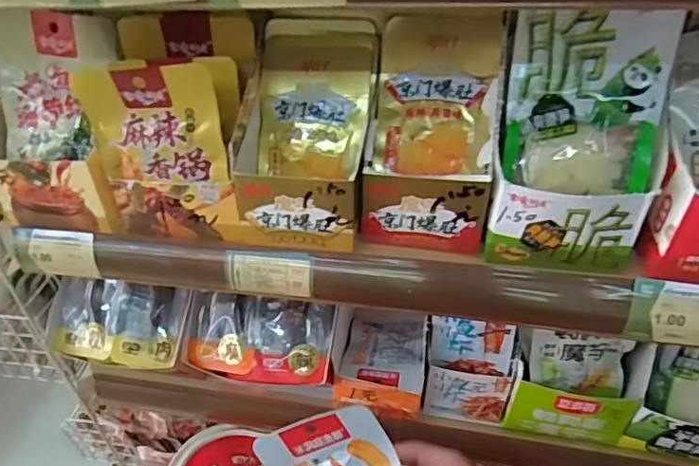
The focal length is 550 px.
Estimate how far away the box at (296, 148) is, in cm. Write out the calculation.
Edge pixels: (316, 15), (285, 248)
Actual size ≈ 16.9 cm
Size in pixels = √((316 − 285)² + (248 − 15)²) = 235 px
Depth = focal length × actual size / size in pixels = 550 × 16.9 / 235 = 39.6 cm
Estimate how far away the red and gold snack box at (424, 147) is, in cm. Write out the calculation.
Edge pixels: (448, 10), (423, 251)
Actual size ≈ 16.9 cm
Size in pixels = √((448 − 423)² + (251 − 10)²) = 242 px
Depth = focal length × actual size / size in pixels = 550 × 16.9 / 242 = 38.4 cm
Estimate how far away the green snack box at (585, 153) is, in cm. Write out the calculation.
Edge pixels: (602, 8), (565, 265)
Actual size ≈ 16.1 cm
Size in pixels = √((602 − 565)² + (265 − 8)²) = 260 px
Depth = focal length × actual size / size in pixels = 550 × 16.1 / 260 = 34.1 cm
